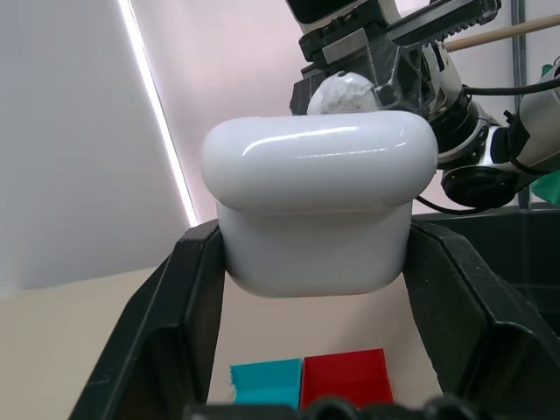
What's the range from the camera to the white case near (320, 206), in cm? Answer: It's about 7.5cm away.
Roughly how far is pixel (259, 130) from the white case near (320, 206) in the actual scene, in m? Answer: That's roughly 0.021m.
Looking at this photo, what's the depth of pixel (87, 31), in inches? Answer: 33.8in.
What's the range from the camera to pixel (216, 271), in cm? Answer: The depth is 8.5cm.
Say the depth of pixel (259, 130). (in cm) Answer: Maybe 7.4cm.
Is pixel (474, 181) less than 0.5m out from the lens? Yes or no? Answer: yes
